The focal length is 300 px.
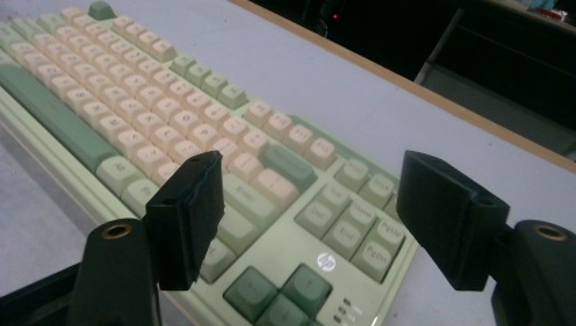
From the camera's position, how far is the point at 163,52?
0.831 feet

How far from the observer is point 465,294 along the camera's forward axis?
19.3 cm

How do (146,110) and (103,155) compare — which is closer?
(103,155)

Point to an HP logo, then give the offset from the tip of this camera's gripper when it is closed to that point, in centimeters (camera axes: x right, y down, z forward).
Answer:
(325, 261), offset (1.1, 4.6, 4.5)

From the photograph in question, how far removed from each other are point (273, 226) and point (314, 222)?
0.02 meters

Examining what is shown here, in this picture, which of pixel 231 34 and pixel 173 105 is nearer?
pixel 173 105

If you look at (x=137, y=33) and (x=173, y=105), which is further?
(x=137, y=33)

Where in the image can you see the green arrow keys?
(307,284)

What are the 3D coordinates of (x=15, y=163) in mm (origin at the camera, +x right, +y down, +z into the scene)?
(-170, 1, 183)

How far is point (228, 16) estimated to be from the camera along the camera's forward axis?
451 mm

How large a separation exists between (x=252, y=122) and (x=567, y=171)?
15.09 inches

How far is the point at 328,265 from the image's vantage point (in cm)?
15.6

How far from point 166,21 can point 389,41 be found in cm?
150.8

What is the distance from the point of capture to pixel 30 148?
182 millimetres

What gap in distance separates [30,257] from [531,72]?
172.2 cm

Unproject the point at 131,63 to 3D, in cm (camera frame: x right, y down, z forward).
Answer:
(-12.7, -8.1, 23.8)

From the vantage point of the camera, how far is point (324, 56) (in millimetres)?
425

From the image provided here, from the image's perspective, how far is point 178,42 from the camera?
1.156ft

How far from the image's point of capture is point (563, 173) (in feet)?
1.12
